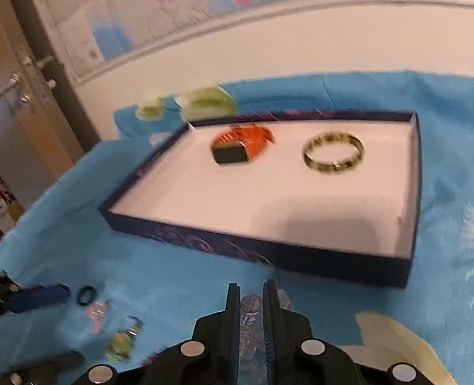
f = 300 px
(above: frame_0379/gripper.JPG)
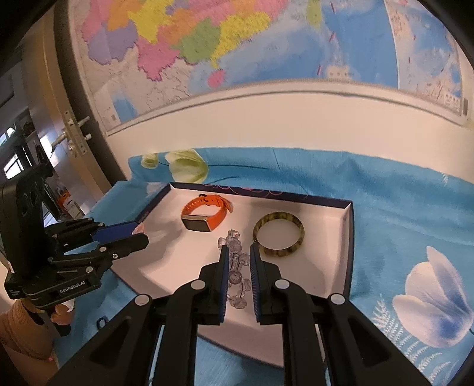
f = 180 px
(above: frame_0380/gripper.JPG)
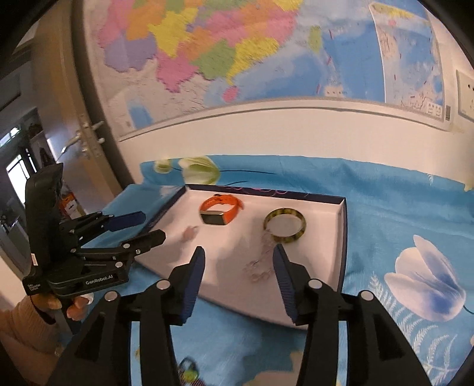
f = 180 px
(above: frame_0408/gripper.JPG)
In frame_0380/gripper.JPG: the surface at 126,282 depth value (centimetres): 17.7
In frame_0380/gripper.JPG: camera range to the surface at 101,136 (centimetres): 51.0
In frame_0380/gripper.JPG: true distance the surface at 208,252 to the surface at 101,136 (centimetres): 64.8
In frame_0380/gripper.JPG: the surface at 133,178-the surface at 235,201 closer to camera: surface at 235,201
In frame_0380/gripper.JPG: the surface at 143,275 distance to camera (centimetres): 21.4
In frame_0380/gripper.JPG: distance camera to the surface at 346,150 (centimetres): 23.5
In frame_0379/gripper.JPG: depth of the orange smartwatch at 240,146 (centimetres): 31.4
